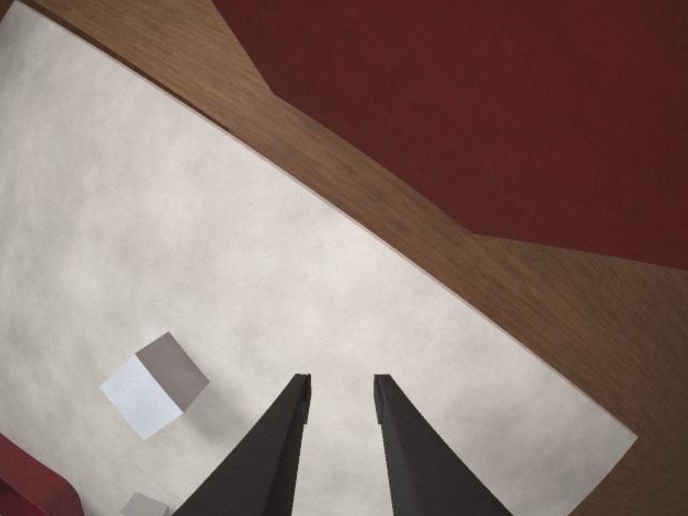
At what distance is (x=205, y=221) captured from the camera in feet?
0.70

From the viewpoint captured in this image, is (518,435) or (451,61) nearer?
(518,435)

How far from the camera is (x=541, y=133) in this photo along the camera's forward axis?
0.31m

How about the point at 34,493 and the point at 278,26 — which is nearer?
the point at 34,493

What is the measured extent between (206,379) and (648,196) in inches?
16.19

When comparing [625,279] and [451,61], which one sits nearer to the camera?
[451,61]

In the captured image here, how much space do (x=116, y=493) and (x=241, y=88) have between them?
1163 millimetres

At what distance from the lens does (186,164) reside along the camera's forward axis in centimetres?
20.9

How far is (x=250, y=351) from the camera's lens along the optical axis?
0.727ft

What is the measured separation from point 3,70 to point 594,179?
24.33 inches

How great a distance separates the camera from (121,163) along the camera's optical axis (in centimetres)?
20.9

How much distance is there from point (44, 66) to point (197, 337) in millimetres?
274

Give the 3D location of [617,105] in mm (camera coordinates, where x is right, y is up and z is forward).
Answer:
(203, 113, 194)

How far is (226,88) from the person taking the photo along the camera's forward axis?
3.539 ft

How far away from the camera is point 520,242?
1116 mm

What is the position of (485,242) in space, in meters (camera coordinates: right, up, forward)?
(0.470, 0.051, 1.119)

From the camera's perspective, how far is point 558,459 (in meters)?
0.23
